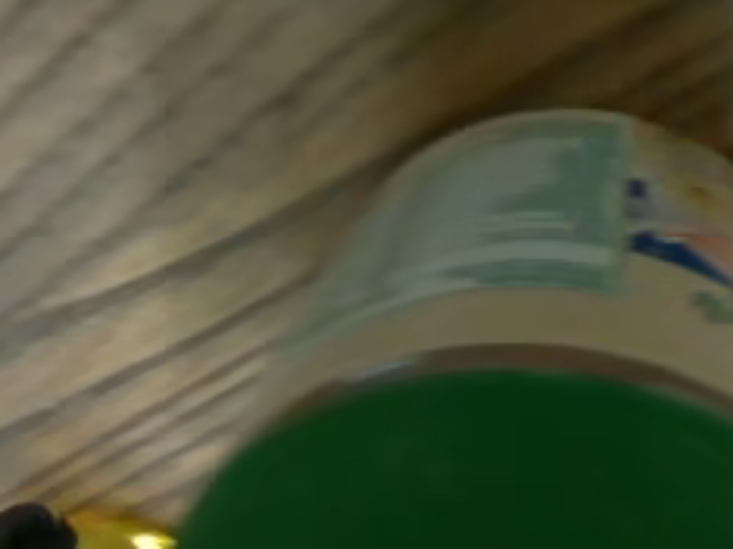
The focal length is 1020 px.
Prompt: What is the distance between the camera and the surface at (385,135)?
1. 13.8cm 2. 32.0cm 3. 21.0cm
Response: 1. 13.8cm

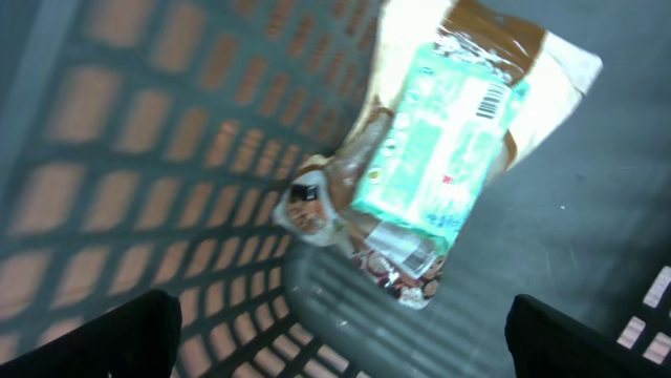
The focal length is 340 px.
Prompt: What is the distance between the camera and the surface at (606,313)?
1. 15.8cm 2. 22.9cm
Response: 2. 22.9cm

